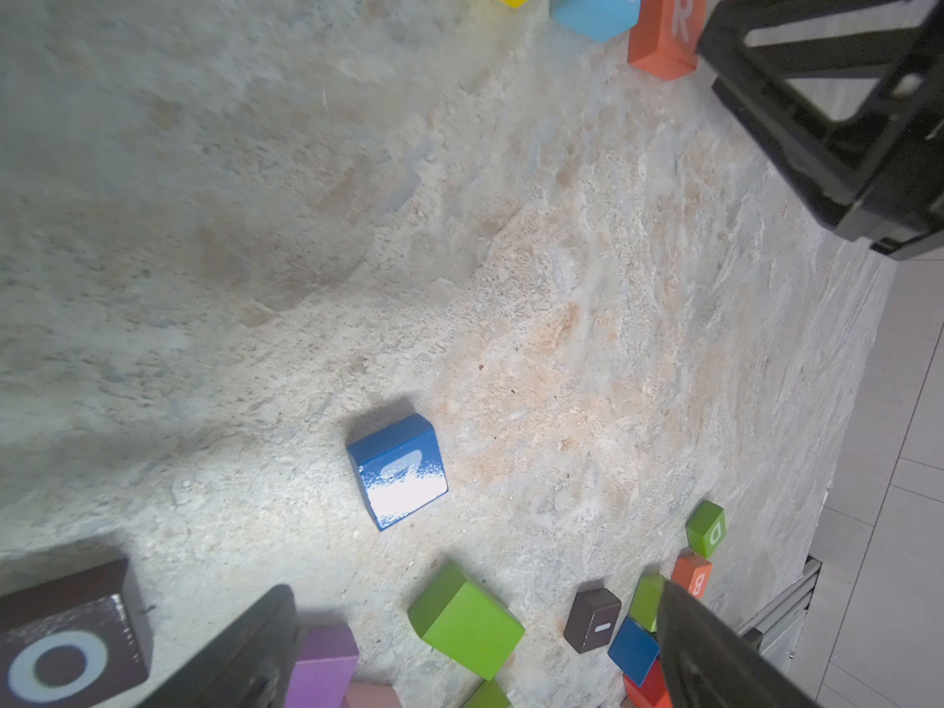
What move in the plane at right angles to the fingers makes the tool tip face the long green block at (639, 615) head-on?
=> right: 4.5 in and down: 7.3 in
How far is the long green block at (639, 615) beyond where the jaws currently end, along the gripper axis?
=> about 4.6 in
